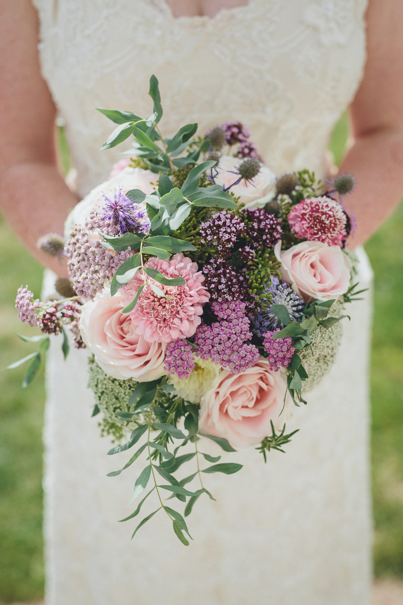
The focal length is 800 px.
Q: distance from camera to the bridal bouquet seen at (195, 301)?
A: roughly 63.5 centimetres
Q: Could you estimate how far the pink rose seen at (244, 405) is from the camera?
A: roughly 69.1 centimetres
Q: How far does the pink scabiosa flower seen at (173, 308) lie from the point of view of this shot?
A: roughly 63.3 centimetres
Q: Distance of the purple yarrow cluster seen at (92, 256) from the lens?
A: roughly 63.8 centimetres
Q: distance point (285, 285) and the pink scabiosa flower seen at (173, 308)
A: roughly 11.0 centimetres
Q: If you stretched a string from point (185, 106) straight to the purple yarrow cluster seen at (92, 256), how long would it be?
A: roughly 33.3 centimetres
